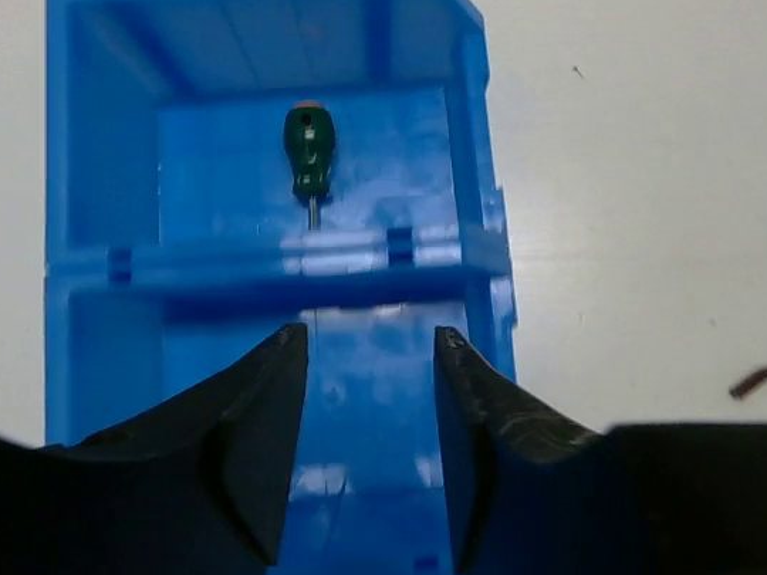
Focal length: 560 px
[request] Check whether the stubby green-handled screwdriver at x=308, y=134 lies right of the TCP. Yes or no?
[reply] no
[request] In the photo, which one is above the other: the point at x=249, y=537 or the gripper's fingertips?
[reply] The gripper's fingertips appear above the point at x=249, y=537 in the photo.
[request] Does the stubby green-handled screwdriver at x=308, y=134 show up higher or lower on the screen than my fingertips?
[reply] In the 2D image, the stubby green-handled screwdriver at x=308, y=134 appears higher than the fingertips.
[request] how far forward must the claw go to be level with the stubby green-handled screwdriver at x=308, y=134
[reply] Around 21.2 cm forward.
